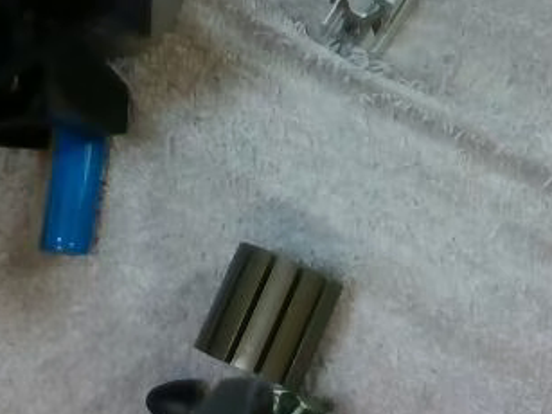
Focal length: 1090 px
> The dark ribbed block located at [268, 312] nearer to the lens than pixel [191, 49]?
Yes
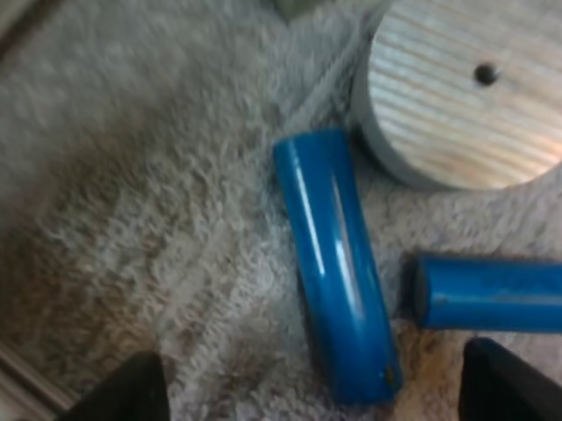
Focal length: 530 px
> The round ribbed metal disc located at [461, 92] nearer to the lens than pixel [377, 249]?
Yes
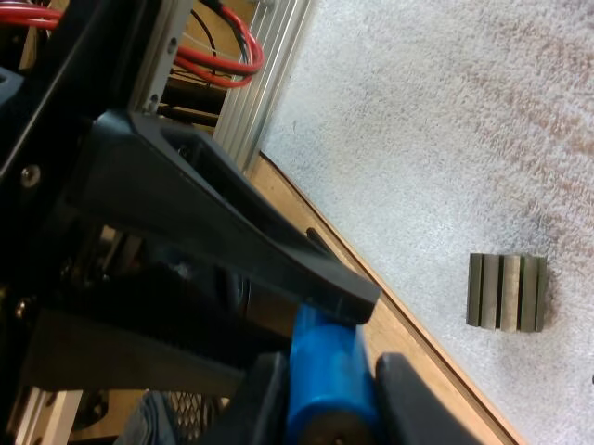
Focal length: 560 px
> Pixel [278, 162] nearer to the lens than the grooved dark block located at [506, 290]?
No
